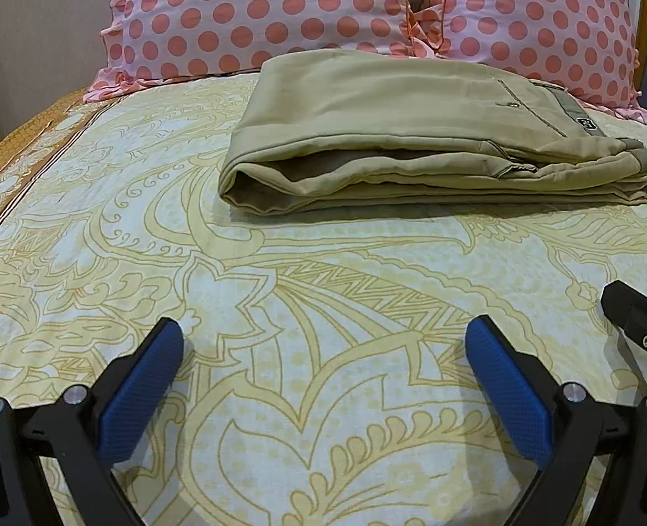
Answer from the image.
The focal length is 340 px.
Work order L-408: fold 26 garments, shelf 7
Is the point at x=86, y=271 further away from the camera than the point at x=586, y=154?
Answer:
no
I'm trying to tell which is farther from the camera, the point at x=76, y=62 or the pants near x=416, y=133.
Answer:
The point at x=76, y=62, by depth.
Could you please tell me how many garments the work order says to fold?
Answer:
The work order says to fold 26 garments.
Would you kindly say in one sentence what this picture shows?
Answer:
The picture shows a folded khaki garment on a patterned bedsheet, with polka-dot pillows behind it and black and blue gripper fingers in front.
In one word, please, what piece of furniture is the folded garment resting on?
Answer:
Bed
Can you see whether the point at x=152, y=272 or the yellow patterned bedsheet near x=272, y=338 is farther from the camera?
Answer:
The point at x=152, y=272 is farther.
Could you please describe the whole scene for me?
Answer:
A folded khaki garment with a zipper lies on a bed covered by a cream and yellow patterned sheet. Behind it are pink pillows with darker polka dots. Black gripper fingers with blue pads reach in from the lower left and right.
